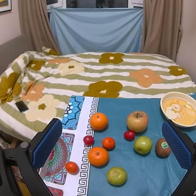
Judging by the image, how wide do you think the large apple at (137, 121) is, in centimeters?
Best guess: 7.0 cm.
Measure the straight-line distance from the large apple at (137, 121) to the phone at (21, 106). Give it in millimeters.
Estimated: 820 mm.
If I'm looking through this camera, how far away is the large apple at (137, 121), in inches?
That's 13.7 in.
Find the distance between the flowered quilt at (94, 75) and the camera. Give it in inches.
Somewhere near 40.5 in.
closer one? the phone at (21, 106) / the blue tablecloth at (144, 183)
The blue tablecloth is nearer the lens.
